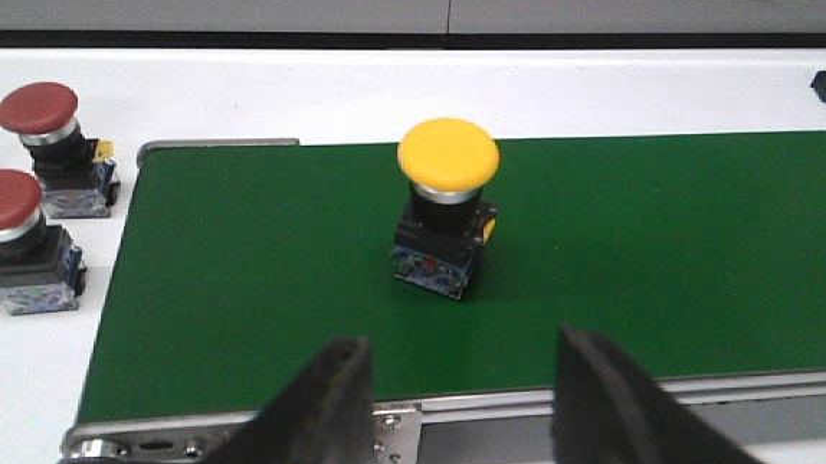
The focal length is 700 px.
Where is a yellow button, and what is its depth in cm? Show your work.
Position in the image: (446, 154)
Endpoints: (397, 155), (498, 155)
Size in pixels = 498 − 397 = 101 px
True size ≈ 3.7 cm
Distance from the camera = focal length × true size ÷ size in pixels = 700 × 3.7 ÷ 101 = 25.6 cm
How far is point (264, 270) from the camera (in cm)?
31.4
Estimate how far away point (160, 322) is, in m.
0.29
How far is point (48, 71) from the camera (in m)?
0.49
